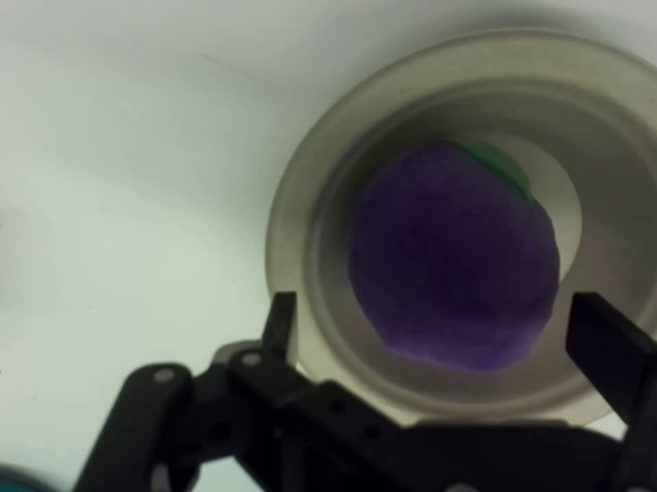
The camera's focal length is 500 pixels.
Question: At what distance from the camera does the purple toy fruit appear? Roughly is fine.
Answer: The depth is 6 inches.

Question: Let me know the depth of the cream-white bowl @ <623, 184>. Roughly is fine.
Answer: I'd say 7 inches.

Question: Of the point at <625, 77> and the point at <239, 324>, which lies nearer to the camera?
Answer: Looks like the point at <625, 77>.

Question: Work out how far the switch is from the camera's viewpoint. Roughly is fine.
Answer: There isn't a switch in this view.

